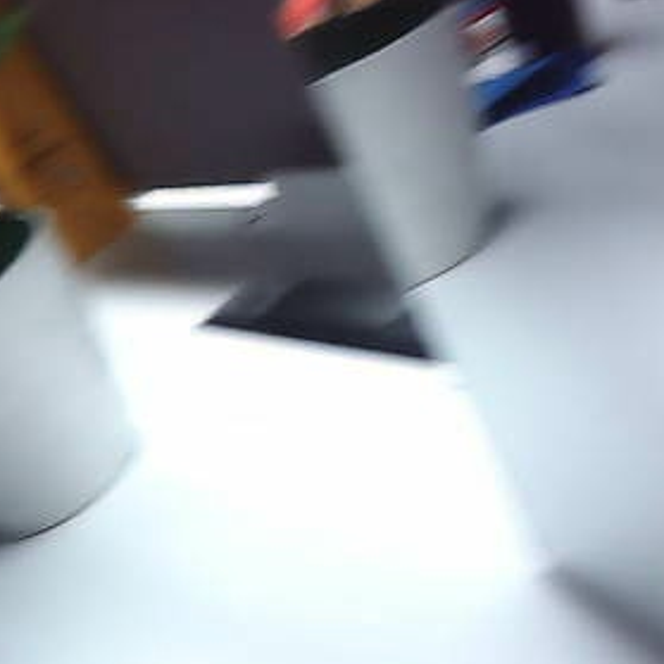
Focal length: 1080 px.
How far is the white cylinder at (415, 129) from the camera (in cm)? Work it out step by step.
Actual span: about 12.4 cm
Edge pixels: (379, 51), (471, 251)
Apparent span = sqrt((471 - 379)^2 + (251 - 51)^2) = 220 px
Distance from the camera = focal length * actual span / apparent span = 1080 * 12.4 / 220 = 60.9 cm
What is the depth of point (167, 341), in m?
0.75
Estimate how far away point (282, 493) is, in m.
0.53
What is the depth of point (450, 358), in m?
0.54
